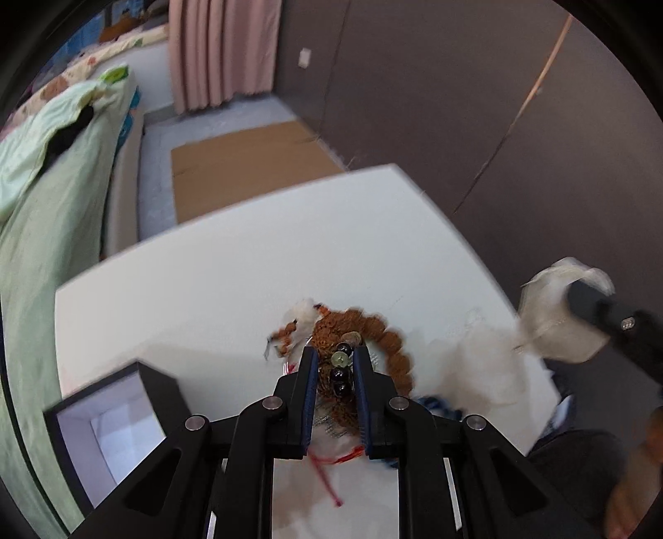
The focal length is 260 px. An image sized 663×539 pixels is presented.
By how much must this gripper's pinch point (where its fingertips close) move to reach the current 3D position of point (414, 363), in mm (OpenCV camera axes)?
(67, 27, 66)

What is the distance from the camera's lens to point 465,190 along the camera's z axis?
57.2 cm

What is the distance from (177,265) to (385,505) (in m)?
0.264

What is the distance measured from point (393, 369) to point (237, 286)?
0.138m

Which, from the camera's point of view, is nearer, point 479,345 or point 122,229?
point 479,345

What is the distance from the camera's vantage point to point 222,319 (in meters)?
0.186

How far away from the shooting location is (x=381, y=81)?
61.5cm

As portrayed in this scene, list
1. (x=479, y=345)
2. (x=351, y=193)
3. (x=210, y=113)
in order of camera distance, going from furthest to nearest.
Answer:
(x=210, y=113)
(x=351, y=193)
(x=479, y=345)

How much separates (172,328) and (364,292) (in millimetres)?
164

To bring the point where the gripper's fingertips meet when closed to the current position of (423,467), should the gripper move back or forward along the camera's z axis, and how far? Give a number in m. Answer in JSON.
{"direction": "back", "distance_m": 0.079}

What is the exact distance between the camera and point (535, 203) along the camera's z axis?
40.9cm

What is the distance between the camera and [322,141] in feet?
3.493

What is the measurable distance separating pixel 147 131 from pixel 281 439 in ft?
5.714

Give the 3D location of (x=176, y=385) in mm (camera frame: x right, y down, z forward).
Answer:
(-117, 72, 154)

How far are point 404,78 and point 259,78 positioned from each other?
1.092 m

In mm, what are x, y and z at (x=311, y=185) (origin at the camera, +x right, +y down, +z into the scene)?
(-24, -115, 269)

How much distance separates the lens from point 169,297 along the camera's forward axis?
0.184 meters

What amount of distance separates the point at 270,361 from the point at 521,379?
243 mm

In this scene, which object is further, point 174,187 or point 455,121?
point 174,187

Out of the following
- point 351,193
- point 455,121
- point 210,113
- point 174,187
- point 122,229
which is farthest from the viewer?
point 210,113

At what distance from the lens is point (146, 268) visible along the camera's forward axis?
191mm

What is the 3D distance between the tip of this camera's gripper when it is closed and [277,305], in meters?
0.085

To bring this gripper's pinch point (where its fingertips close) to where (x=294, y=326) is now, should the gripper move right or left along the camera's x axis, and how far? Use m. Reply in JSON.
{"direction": "left", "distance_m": 0.029}

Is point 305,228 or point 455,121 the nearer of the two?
point 305,228

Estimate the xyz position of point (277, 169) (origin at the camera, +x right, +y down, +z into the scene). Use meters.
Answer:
(-0.226, -0.481, 0.937)

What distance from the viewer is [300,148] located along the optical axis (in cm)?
103.1

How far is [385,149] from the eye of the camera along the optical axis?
29.88 inches
